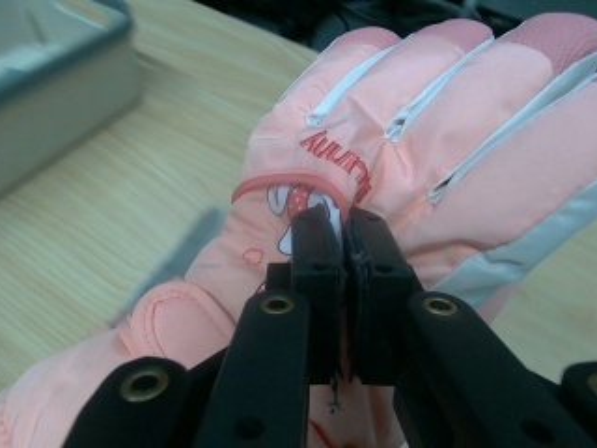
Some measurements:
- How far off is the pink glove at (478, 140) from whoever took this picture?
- 11 centimetres
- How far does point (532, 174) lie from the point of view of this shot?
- 10 centimetres
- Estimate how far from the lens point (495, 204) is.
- 10 centimetres
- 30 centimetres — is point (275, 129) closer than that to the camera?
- yes
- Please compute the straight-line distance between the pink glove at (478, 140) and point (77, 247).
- 30 centimetres
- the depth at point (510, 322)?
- 30 centimetres
